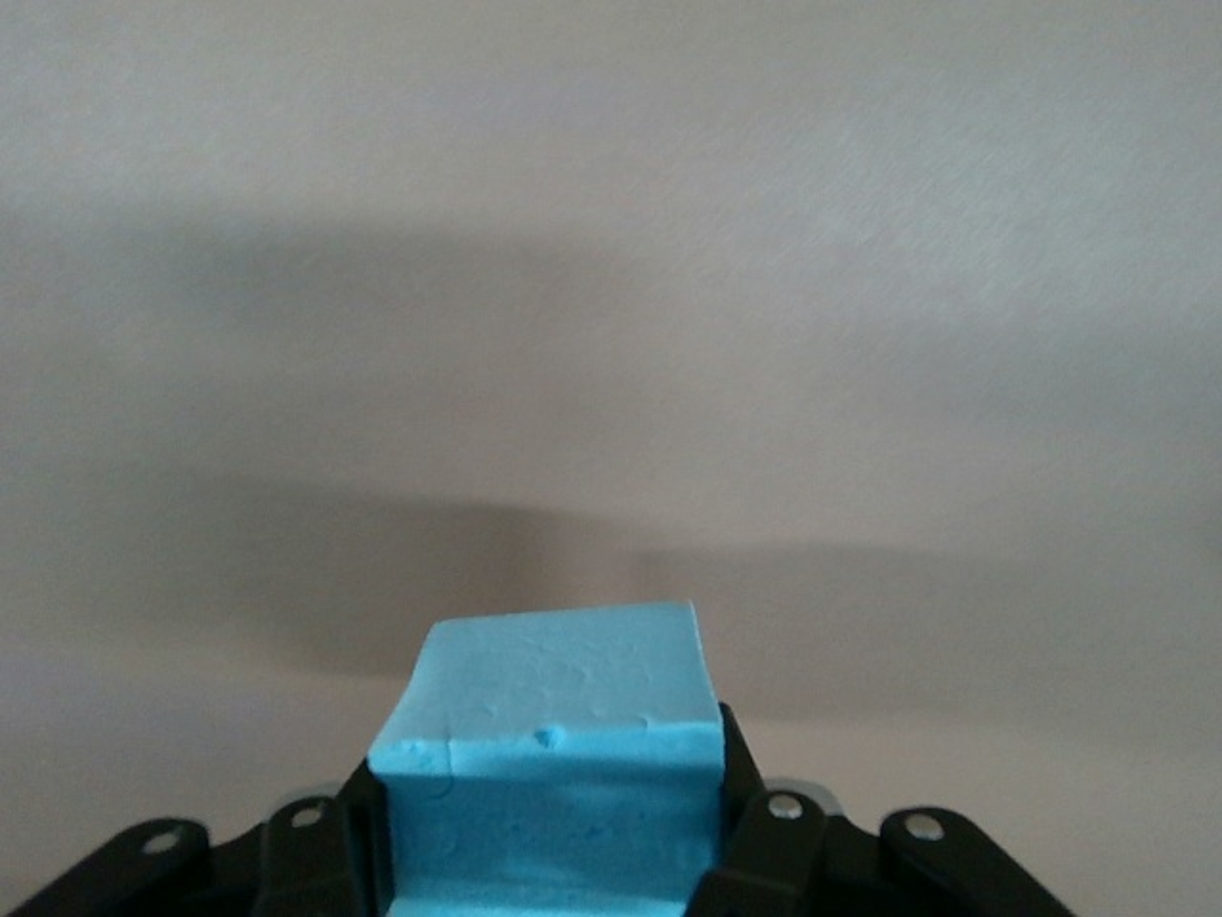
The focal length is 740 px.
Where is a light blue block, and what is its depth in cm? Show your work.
Pixel: (548, 753)
Endpoints: (369, 760), (722, 760)
Size in the image = 722 − 369 = 353 px
Physical size ≈ 5.6 cm
Depth = focal length × physical size / size in the image = 740 × 5.6 / 353 = 11.7 cm
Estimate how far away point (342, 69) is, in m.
0.21
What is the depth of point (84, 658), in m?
0.27
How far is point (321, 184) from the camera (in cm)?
22.0
